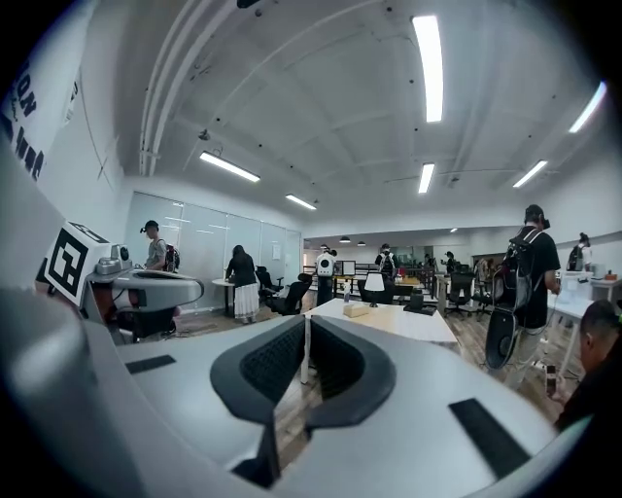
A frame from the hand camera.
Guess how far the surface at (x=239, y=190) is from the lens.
Roughly 3736 millimeters
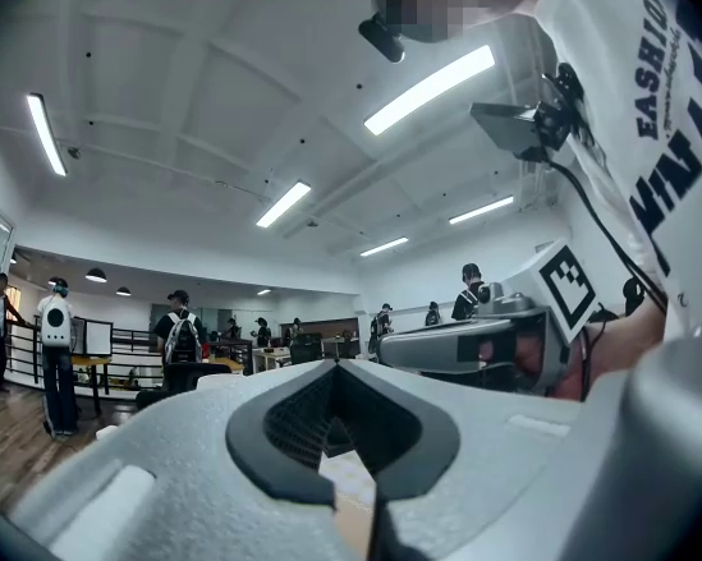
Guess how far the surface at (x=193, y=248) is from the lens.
Roughly 2879 millimeters
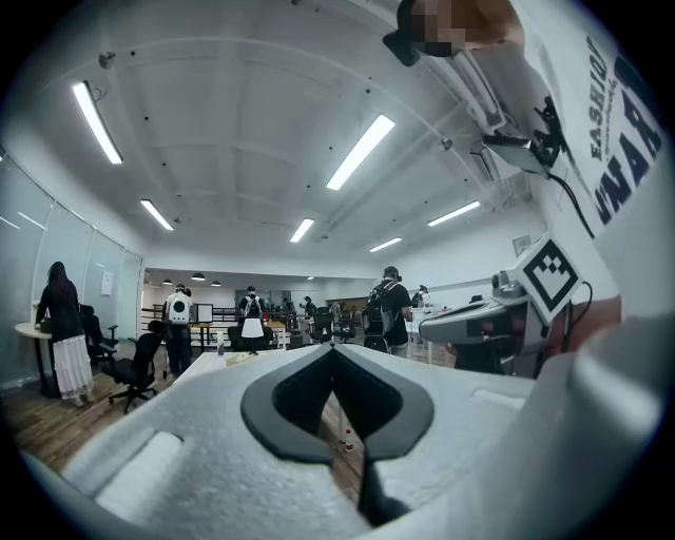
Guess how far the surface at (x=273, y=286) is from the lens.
Roughly 5825 millimeters
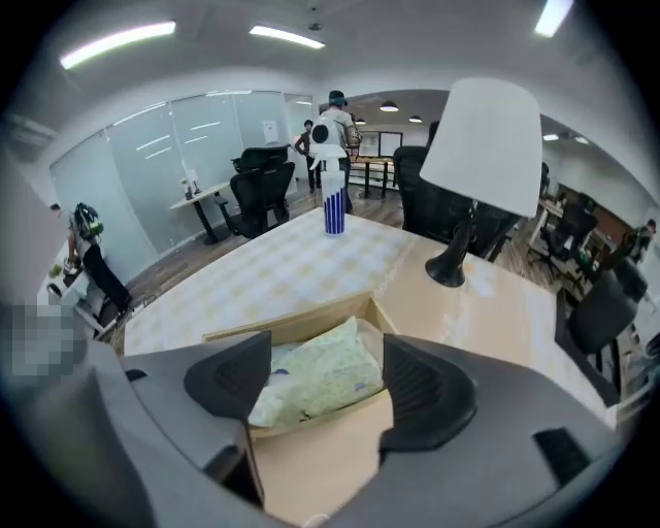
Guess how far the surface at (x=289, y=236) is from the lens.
Roughly 489 millimeters
